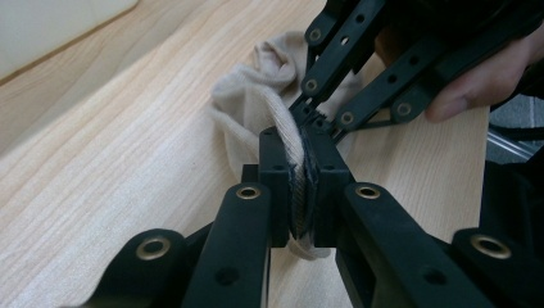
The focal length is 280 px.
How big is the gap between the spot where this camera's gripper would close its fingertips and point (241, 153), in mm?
39

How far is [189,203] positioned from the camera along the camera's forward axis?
13.9 cm

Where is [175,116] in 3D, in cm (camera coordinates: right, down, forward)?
(-5.8, -2.3, 16.6)

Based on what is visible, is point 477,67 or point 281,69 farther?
point 281,69

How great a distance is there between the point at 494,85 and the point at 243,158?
11.1 centimetres

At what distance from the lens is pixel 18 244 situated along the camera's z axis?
0.118 meters

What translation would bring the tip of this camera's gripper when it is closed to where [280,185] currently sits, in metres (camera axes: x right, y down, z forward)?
(-0.007, 0.001, -0.035)

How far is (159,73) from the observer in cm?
18.1

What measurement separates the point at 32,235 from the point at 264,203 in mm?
117

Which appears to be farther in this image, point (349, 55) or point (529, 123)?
point (529, 123)

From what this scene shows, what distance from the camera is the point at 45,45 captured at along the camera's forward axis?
0.548 feet

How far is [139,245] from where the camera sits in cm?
5.9

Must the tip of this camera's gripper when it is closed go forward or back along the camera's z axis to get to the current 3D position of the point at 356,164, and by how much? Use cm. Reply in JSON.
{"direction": "forward", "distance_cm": 5.5}

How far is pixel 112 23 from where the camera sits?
199 mm

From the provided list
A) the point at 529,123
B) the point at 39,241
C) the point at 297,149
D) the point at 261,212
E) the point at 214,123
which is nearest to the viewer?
the point at 261,212

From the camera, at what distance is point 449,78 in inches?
4.25

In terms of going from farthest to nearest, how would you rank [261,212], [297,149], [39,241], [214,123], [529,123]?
1. [529,123]
2. [214,123]
3. [39,241]
4. [297,149]
5. [261,212]

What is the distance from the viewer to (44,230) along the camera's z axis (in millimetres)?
122

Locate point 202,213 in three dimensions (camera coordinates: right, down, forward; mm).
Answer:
(-35, 29, 137)

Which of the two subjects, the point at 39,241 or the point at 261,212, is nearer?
the point at 261,212

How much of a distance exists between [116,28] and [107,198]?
5.17 inches

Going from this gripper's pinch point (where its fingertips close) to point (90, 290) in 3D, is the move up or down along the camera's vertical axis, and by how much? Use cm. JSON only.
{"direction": "down", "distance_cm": 4.9}

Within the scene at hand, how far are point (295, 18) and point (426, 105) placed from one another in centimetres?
16.4

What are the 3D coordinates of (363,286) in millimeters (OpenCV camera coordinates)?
(22, 32, 67)

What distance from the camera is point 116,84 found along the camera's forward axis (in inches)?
6.75

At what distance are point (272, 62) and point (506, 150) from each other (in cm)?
121.7

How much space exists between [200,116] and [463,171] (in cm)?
17.1
